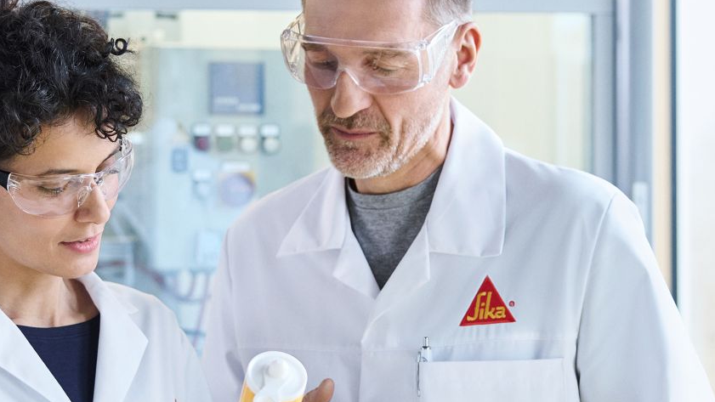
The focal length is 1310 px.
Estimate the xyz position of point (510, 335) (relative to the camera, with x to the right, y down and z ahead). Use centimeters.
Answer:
(21, 18, 176)

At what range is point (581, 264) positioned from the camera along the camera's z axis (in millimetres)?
1760

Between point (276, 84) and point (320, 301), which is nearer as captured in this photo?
point (320, 301)

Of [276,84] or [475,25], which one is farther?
[276,84]

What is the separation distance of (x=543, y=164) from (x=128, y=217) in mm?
1888

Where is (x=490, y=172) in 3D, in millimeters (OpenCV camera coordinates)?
(190, -40, 1881)

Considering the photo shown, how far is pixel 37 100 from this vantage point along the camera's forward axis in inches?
56.8

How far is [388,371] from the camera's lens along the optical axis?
1.77 meters

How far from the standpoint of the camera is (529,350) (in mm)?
1756

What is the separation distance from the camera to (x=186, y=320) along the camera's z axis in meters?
3.57

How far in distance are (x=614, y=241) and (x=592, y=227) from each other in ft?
0.12

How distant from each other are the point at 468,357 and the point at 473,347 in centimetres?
2

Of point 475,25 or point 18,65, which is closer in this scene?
point 18,65

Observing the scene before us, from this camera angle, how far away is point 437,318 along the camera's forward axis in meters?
1.78

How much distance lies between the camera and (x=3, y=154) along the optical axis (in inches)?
57.5

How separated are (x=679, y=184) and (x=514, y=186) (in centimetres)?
211

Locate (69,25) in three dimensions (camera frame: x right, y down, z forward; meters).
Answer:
(-0.34, -0.21, 1.53)

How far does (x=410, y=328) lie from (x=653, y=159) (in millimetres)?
2177

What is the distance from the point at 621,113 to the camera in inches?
149

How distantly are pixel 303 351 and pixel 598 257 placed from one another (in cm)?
42

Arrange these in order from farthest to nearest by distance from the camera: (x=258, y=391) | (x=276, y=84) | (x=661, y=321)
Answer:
(x=276, y=84)
(x=661, y=321)
(x=258, y=391)

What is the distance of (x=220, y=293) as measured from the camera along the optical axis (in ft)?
6.31

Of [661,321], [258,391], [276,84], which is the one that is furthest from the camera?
[276,84]
